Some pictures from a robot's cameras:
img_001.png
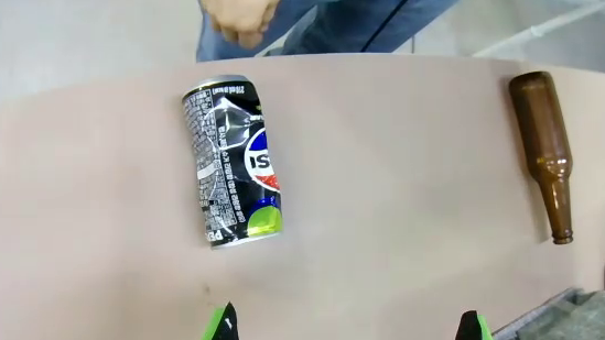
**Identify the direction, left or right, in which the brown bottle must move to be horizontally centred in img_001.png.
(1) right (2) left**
(2)

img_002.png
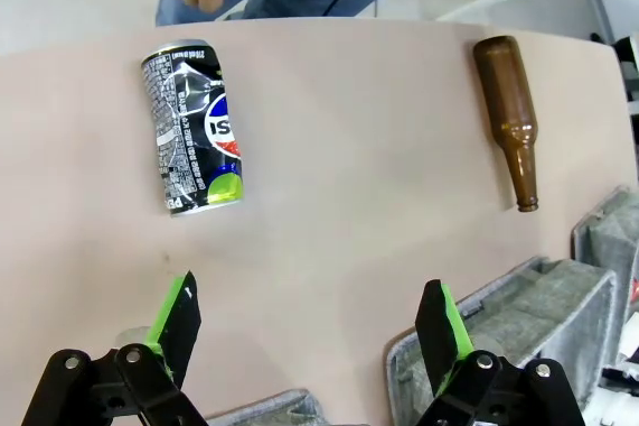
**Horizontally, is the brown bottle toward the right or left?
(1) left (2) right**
(2)

